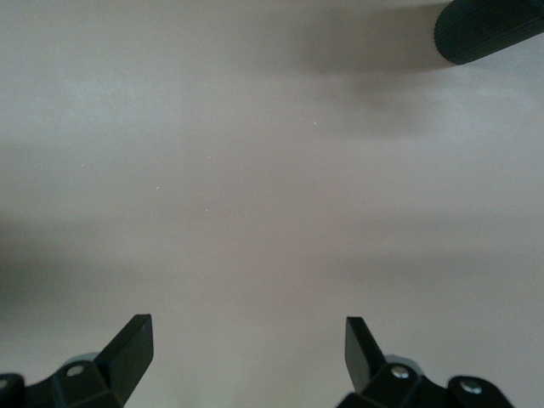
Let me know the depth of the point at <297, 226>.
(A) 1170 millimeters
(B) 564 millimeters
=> (B) 564 millimeters
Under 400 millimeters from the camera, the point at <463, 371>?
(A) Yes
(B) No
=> (B) No
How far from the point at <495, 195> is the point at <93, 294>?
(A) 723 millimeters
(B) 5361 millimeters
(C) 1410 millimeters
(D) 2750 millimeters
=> (A) 723 millimeters
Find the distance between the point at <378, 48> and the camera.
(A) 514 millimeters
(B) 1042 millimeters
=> (A) 514 millimeters
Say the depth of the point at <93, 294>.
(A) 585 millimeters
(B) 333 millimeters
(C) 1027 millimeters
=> (A) 585 millimeters
